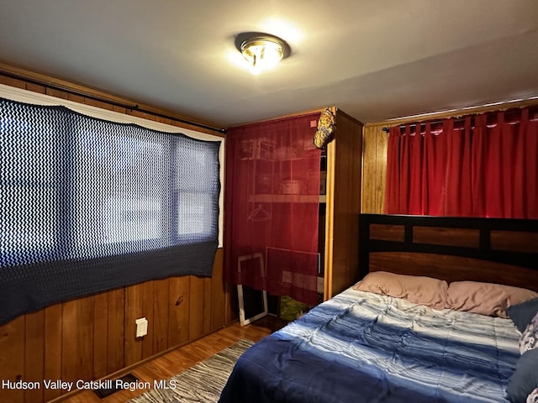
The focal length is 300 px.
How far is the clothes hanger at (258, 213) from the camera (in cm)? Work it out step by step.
Edges: (248, 214), (271, 214)
Physical size: about 24.4 cm
Size in pixels = 271 - 248 = 23 px
Distance = focal length * physical size / size in pixels = 300 * 24.4 / 23 = 318.3 cm
